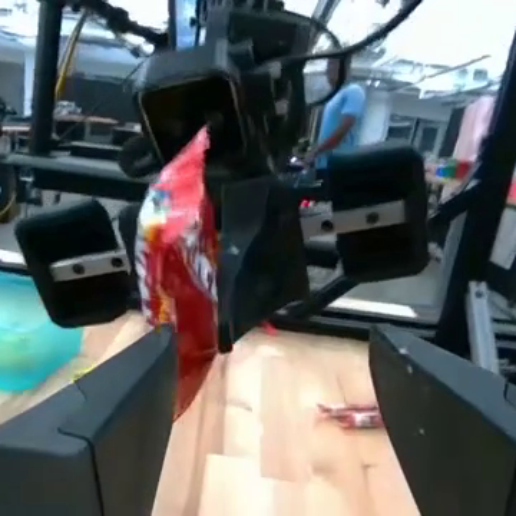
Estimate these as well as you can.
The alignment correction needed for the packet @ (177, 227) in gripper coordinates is 0.024 metres to the left and 0.025 metres up.
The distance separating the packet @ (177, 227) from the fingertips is 0.037 metres.
